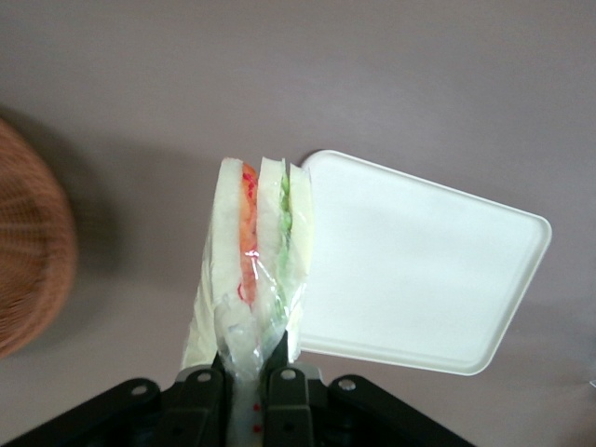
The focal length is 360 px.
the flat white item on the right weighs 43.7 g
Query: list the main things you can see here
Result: wrapped sandwich, white tray, woven basket, black gripper
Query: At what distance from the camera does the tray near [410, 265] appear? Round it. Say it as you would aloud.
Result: Forty-nine centimetres
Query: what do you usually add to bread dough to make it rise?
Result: yeast
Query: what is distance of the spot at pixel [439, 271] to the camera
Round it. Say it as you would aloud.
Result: Fifty centimetres
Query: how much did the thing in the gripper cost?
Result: i can't tell its price from the photo.
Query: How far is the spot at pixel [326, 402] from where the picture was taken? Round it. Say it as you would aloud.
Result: Eleven centimetres
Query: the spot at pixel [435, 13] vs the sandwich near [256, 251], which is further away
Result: The spot at pixel [435, 13]
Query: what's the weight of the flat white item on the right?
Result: it weighs 43.7 g.
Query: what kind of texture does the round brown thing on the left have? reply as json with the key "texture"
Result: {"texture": "woven"}
